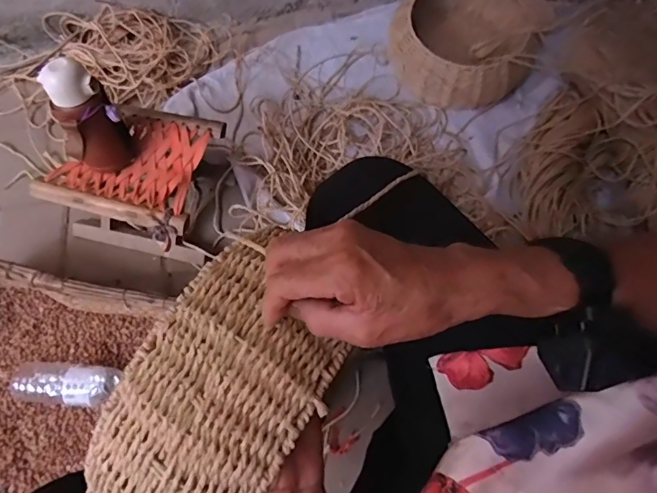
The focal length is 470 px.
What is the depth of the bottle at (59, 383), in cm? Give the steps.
Edges: (10, 380), (114, 388)
Physical size ≈ 17.7 cm
Size in the image = √((114 − 10)² + (388 − 380)²) = 104 px
Depth = focal length × physical size ÷ size in the image = 470 × 17.7 ÷ 104 = 80.0 cm
